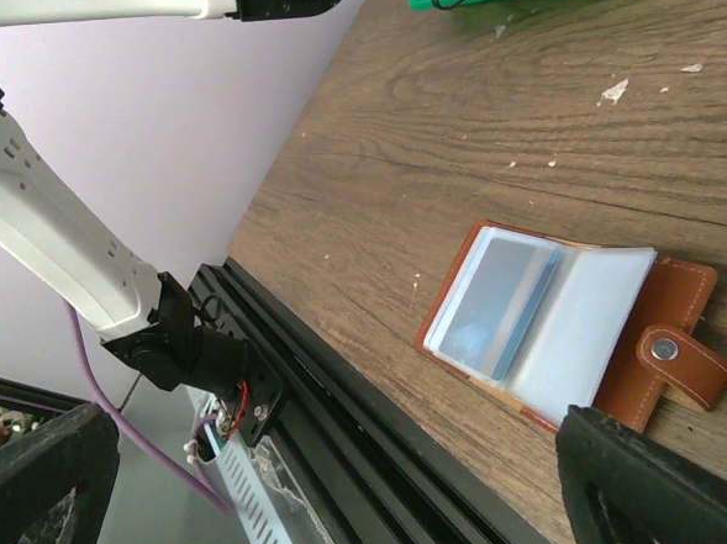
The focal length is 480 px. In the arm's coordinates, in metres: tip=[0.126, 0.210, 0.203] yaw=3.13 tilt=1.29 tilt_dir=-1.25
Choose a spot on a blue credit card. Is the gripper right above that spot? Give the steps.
Blue credit card: pixel (502, 295)
Going straight down, the gripper lands: below the picture
Offset right in the picture ≈ -0.042 m
Offset up in the picture ≈ 0.145 m
Picture right, in the arm's axes = (cos(yaw), sin(yaw)) = (cos(3.13), sin(3.13)) = (-1.000, 0.012)
Picture up, in the arm's axes = (-sin(yaw), cos(yaw)) = (-0.012, -1.000)
Move = offset right × picture right + offset up × picture up = -0.042 × (-1.000, 0.012) + 0.145 × (-0.012, -1.000) = (0.040, -0.146) m
Goal = tip + move = (0.126, 0.210) + (0.040, -0.146) = (0.166, 0.064) m
Distance to move = √(0.040² + (-0.146)²) = 0.151 m
Lined up (within 0.02 m)? 0.151 ≥ 0.02, so no
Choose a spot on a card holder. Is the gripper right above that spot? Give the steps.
Card holder: pixel (673, 286)
Going straight down, the gripper lands: below the picture
Offset right in the picture ≈ 0.043 m
Offset up in the picture ≈ 0.104 m
Picture right, in the arm's axes = (cos(yaw), sin(yaw)) = (cos(3.13), sin(3.13)) = (-1.000, 0.012)
Picture up, in the arm's axes = (-sin(yaw), cos(yaw)) = (-0.012, -1.000)
Move = offset right × picture right + offset up × picture up = 0.043 × (-1.000, 0.012) + 0.104 × (-0.012, -1.000) = (-0.044, -0.103) m
Goal = tip + move = (0.126, 0.210) + (-0.044, -0.103) = (0.082, 0.107) m
Distance to move = √((-0.044)² + (-0.103)²) = 0.112 m
Lined up (within 0.02 m)? 0.112 ≥ 0.02, so no
